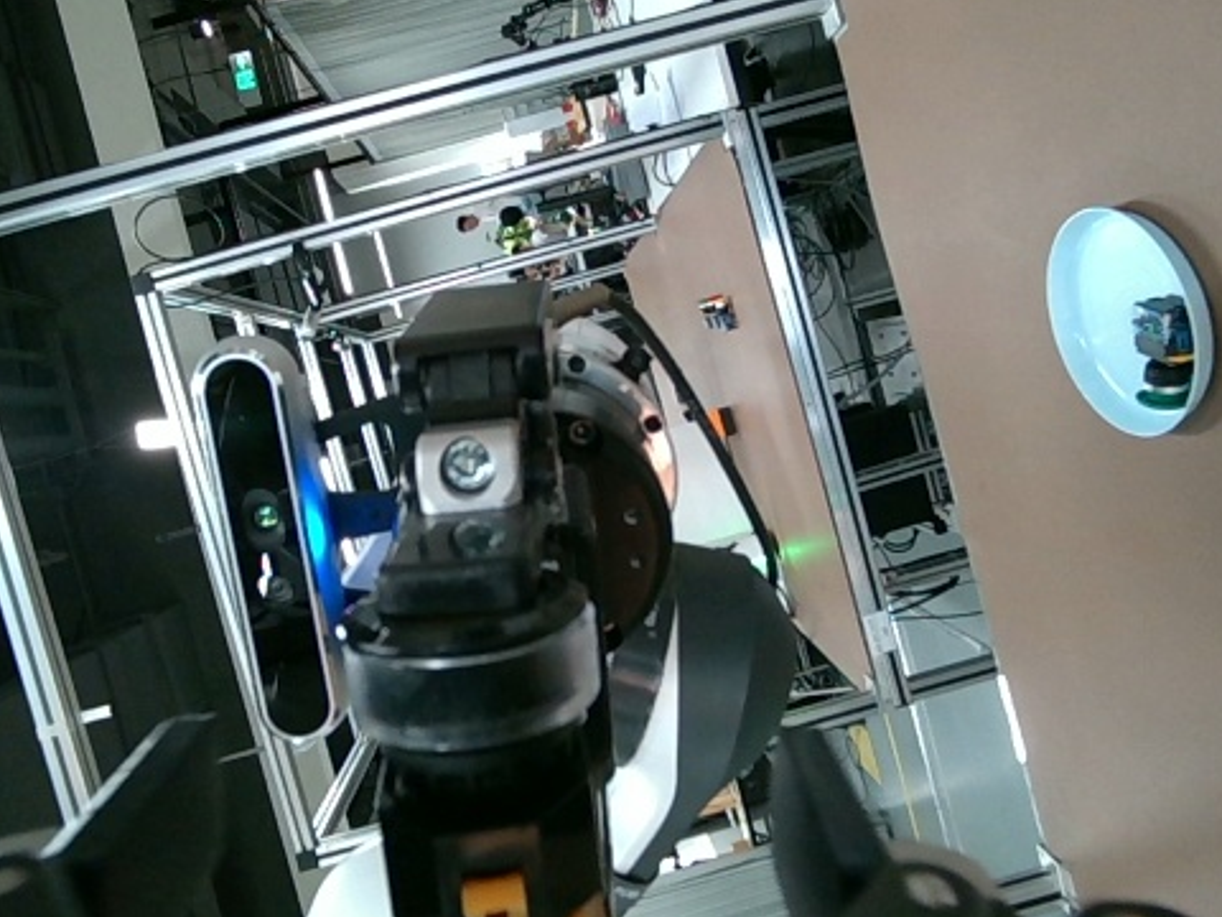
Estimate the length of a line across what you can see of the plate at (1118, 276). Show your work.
Physical size ≈ 17.9 cm
Edges: (1089, 208), (1171, 428)
Apparent size = sqrt((1171 - 1089)^2 + (428 - 208)^2) = 235 px
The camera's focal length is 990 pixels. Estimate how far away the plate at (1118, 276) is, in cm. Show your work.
Distance = focal length * physical size / apparent size = 990 * 17.9 / 235 = 75.4 cm
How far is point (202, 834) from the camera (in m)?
0.145
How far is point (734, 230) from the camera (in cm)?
206.1
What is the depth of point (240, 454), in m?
0.275
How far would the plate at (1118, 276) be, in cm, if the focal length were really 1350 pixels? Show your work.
Distance = focal length * physical size / apparent size = 1350 * 17.9 / 235 = 102.8 cm
